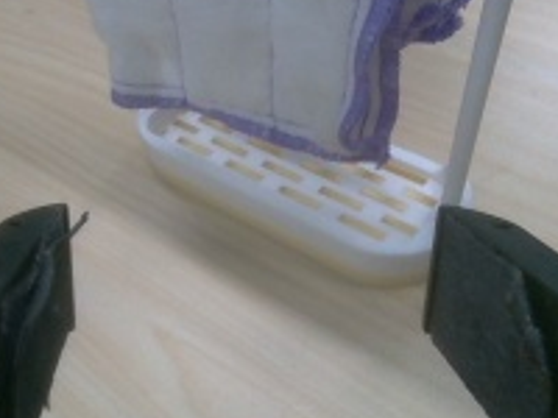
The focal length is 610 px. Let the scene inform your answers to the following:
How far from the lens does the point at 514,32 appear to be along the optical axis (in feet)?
1.18

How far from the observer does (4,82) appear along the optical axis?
369 mm

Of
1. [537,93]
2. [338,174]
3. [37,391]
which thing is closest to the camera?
[37,391]

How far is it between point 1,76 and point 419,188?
0.27 m

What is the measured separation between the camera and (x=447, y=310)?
0.10 meters

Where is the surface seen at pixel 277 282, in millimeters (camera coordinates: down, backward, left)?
(32, -267, 2)

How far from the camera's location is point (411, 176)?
11.13 inches

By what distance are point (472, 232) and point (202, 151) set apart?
0.721 feet

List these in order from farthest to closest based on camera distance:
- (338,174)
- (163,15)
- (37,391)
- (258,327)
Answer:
(338,174) > (258,327) > (163,15) > (37,391)

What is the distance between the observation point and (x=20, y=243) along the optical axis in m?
0.08

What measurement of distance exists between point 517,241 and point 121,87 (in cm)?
19.1

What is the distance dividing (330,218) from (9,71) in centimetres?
24.9

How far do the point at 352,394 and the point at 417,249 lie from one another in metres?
0.06

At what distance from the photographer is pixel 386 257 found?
0.24 metres

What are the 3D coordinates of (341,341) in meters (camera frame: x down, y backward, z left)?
(0.053, -0.249, -0.024)

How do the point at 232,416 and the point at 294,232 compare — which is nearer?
the point at 232,416

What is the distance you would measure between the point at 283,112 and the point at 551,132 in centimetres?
15.6

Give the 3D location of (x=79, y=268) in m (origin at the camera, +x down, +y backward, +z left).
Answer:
(0.029, -0.277, 0.094)

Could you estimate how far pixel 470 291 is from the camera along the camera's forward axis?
0.312 feet

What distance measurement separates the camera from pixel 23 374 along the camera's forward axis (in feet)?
0.24

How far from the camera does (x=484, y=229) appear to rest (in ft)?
0.31

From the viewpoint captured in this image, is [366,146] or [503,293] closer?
[503,293]
